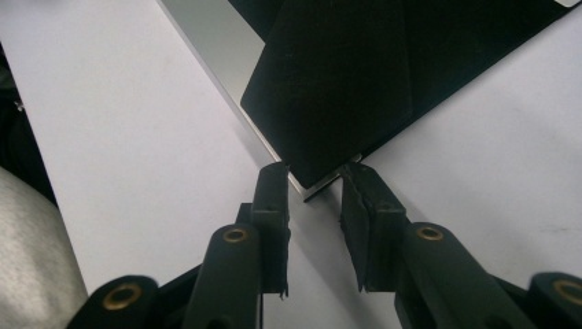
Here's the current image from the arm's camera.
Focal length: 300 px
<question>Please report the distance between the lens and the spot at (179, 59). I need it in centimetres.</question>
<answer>about 16 cm</answer>
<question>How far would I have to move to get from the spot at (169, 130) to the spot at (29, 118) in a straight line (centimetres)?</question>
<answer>about 9 cm</answer>
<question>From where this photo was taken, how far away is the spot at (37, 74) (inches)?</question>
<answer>about 7 in</answer>
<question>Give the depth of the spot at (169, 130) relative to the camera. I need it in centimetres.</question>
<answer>about 14 cm</answer>
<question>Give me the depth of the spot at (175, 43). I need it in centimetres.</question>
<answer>about 16 cm</answer>
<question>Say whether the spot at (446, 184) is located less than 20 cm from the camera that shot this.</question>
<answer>yes</answer>
